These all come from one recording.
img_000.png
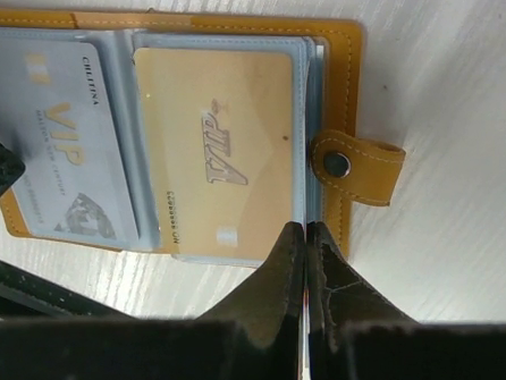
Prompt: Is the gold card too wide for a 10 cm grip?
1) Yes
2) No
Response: 2

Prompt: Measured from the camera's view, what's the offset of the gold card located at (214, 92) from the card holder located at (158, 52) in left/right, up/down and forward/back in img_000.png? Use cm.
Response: right 1.9 cm, down 1.3 cm, forward 0.3 cm

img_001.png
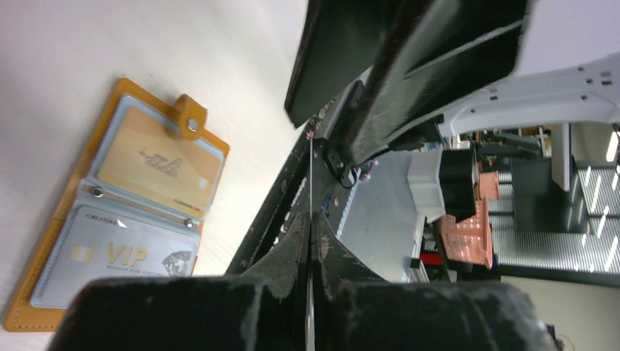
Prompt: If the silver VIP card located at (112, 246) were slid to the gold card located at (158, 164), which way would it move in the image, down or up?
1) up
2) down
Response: 1

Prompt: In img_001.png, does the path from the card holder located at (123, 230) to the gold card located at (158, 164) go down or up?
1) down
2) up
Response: 2

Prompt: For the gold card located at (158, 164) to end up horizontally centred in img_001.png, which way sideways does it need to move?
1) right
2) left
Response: 1

